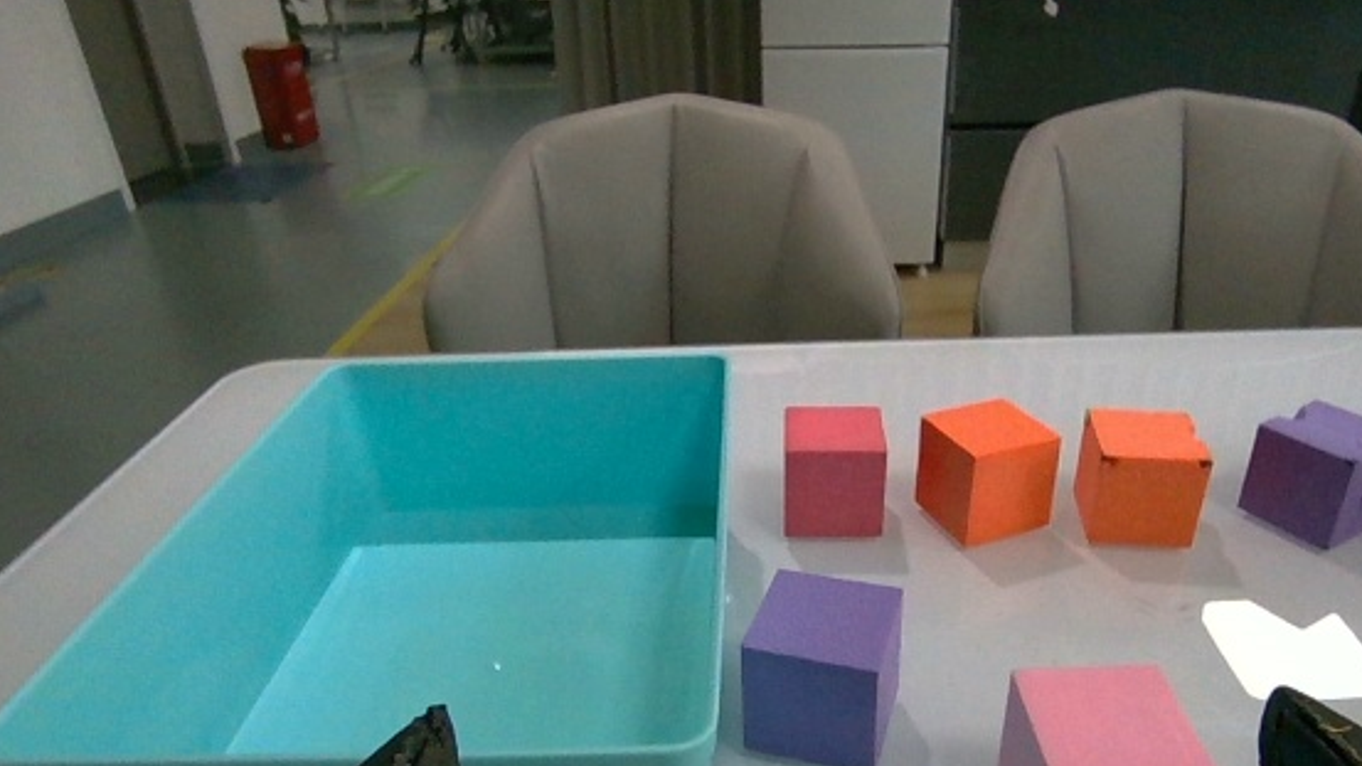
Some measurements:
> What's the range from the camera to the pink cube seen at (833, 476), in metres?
0.563 m.
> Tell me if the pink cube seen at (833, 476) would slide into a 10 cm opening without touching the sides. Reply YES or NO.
YES.
